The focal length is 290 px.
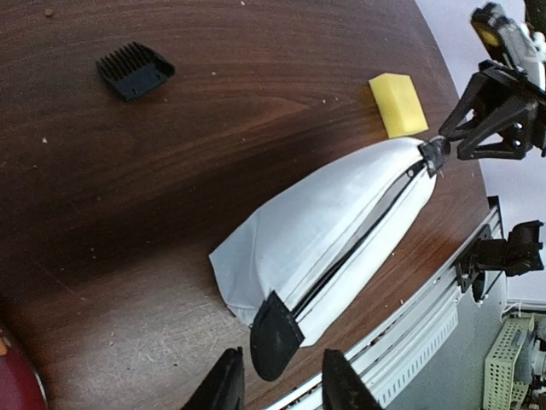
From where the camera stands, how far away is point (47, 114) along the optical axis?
0.166 m

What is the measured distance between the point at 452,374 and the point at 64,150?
65.0cm

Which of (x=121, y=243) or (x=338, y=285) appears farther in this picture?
(x=121, y=243)

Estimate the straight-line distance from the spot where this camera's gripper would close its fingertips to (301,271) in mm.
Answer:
57

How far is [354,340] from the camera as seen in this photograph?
0.299m

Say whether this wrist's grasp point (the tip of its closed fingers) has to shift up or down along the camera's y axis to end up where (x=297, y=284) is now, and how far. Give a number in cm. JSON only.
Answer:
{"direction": "up", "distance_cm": 1.8}

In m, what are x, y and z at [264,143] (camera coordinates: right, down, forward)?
(-0.015, -0.065, 0.264)

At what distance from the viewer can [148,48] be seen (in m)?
0.203

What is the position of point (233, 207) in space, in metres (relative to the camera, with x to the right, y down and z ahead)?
(-0.040, -0.005, 0.242)

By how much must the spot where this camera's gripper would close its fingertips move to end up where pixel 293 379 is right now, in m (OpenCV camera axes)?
(0.011, 0.112, 0.161)

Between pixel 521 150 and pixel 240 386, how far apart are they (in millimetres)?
293

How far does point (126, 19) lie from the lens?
0.659 feet

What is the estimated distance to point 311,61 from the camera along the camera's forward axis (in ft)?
1.012

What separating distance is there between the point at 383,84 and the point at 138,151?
309 millimetres

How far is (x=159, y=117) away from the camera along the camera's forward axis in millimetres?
215

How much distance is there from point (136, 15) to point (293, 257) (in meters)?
0.262

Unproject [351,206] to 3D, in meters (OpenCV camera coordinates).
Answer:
(0.044, -0.005, 0.176)

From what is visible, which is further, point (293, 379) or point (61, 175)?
point (293, 379)

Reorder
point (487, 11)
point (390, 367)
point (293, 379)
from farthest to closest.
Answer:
point (390, 367), point (293, 379), point (487, 11)

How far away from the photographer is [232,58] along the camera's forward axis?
0.255 metres

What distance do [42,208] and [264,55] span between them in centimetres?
25.5

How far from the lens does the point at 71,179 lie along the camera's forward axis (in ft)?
0.576

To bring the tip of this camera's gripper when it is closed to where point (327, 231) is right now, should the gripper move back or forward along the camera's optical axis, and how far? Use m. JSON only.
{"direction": "forward", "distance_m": 0.068}

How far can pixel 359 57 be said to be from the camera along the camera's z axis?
1.172 ft

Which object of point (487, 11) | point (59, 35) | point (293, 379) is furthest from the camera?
point (293, 379)

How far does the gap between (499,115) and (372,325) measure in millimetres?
264

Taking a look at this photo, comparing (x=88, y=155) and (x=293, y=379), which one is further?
(x=293, y=379)
